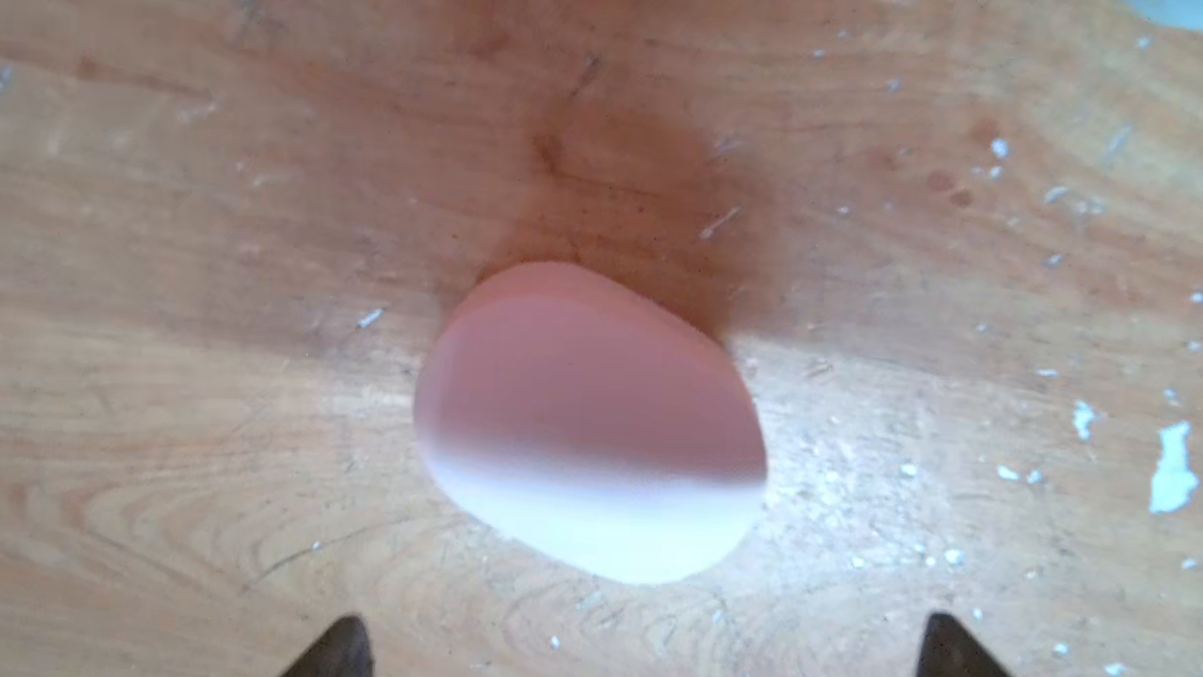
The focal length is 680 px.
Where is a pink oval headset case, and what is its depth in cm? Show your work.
Pixel: (591, 423)
Edges: (433, 343), (756, 512)
Span in pixels = sqrt((756 - 433)**2 + (512 - 343)**2) = 365 px
Actual span ~ 6.0 cm
Distance = focal length * actual span / span in pixels = 680 * 6.0 / 365 = 11.2 cm
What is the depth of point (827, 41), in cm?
11.8
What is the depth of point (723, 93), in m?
0.119
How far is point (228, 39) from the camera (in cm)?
11.4
